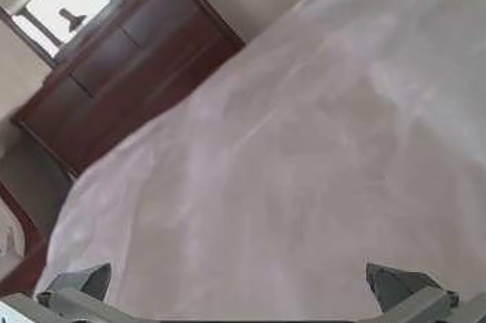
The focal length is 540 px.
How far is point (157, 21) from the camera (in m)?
2.66
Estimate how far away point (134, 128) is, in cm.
282.5
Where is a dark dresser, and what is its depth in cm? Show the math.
Pixel: (163, 40)
Opposite edges: (42, 144), (206, 3)
Apparent size = sqrt((206 - 42)^2 + (144 - 3)^2) = 216 px
True size ≈ 111.8 cm
Distance = focal length * true size / apparent size = 540 * 111.8 / 216 = 279.5 cm
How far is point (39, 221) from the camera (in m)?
2.75
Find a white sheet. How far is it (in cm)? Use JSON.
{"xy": [445, 116], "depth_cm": 44.8}
